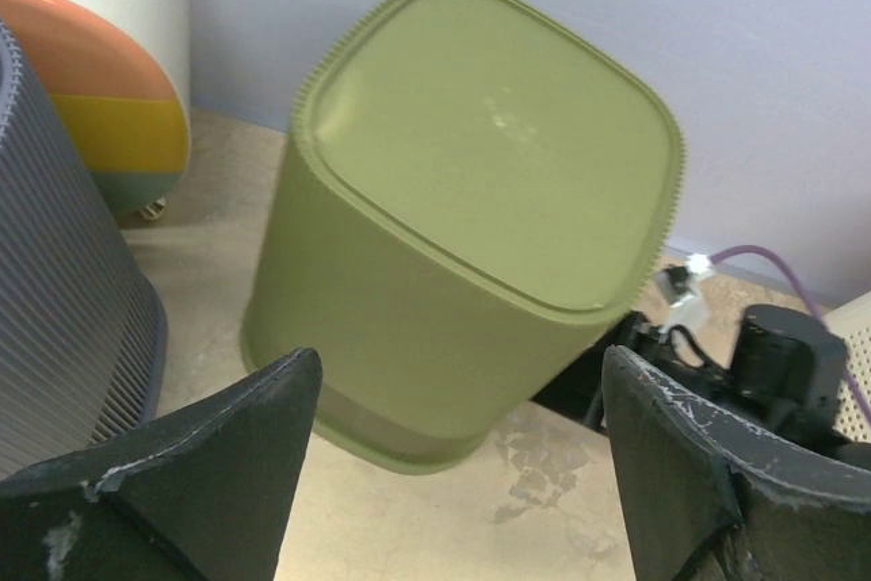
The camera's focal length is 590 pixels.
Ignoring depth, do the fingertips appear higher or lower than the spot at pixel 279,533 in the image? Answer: Higher.
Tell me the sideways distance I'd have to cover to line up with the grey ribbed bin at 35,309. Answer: Left: 20 centimetres.
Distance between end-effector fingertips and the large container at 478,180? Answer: About 15 centimetres.
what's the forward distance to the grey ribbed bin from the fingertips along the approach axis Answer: About 7 centimetres.
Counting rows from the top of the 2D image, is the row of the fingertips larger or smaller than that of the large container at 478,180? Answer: Larger.
